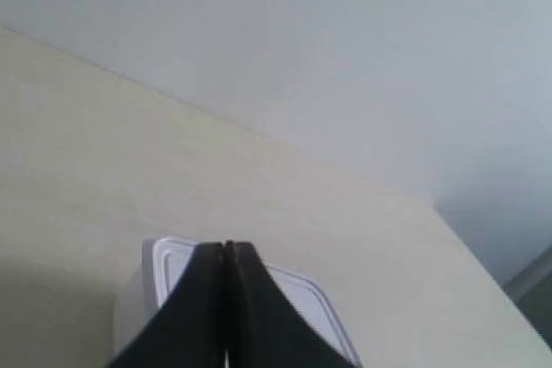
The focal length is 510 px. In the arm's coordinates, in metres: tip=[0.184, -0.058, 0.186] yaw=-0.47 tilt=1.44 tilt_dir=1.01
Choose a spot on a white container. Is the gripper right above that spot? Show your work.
White container: pixel (171, 272)
Going straight down, the gripper lands: below the image
Offset right in the image ≈ 0.070 m
Offset up in the image ≈ 0.174 m
Image right, in the arm's axes = (cos(yaw), sin(yaw)) = (cos(-0.47), sin(-0.47)) = (0.892, -0.453)
Image up, in the arm's axes = (-sin(yaw), cos(yaw)) = (0.453, 0.892)
Move = offset right · image right + offset up · image up = 0.070 · (0.892, -0.453) + 0.174 · (0.453, 0.892) = (0.141, 0.123) m
Goal = tip + move = (0.184, -0.058) + (0.141, 0.123) = (0.325, 0.065) m
Length of the move = √(0.141² + 0.123²) = 0.187 m
Lined up (within 0.02 m)? 0.187 ≥ 0.02, so no
